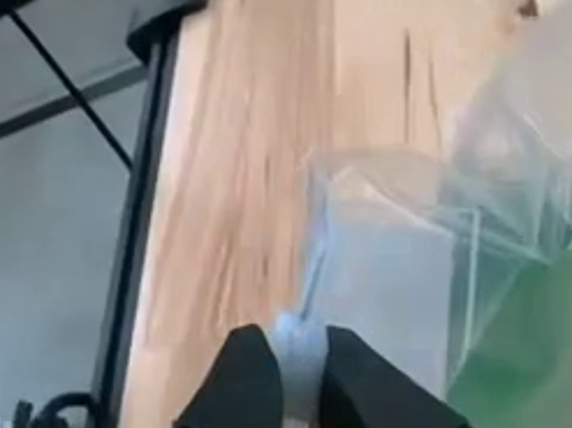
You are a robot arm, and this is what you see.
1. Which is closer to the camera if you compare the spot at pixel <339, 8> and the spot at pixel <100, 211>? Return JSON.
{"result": "spot at pixel <339, 8>"}
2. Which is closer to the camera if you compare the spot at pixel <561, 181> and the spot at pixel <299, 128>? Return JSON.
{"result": "spot at pixel <561, 181>"}
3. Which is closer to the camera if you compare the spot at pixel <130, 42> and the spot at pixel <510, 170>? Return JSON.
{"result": "spot at pixel <510, 170>"}
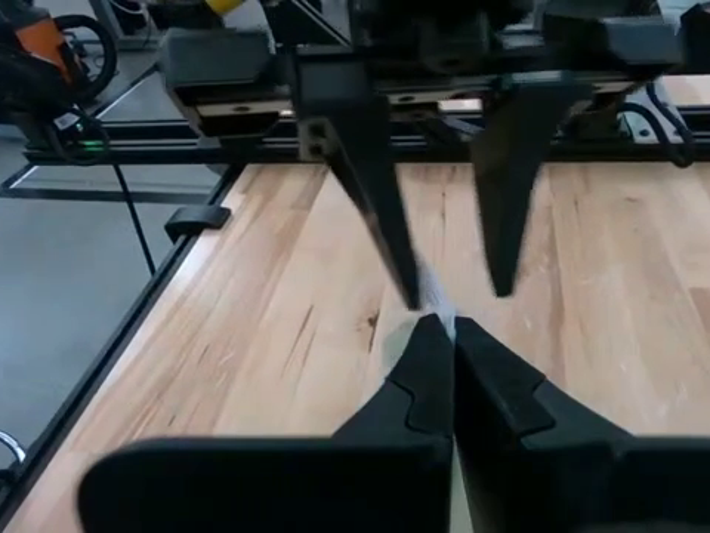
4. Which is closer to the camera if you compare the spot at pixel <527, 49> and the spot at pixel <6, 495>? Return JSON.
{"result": "spot at pixel <527, 49>"}
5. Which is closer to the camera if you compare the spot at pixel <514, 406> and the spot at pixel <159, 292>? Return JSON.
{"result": "spot at pixel <514, 406>"}
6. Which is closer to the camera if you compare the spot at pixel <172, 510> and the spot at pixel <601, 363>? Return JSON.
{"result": "spot at pixel <172, 510>"}
